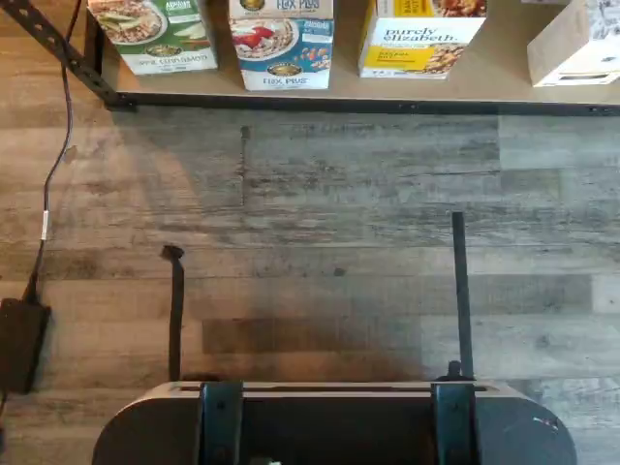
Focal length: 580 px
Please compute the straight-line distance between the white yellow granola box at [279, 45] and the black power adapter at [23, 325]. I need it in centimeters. 58.4 cm
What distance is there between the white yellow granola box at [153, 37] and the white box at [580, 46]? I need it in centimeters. 55.4 cm
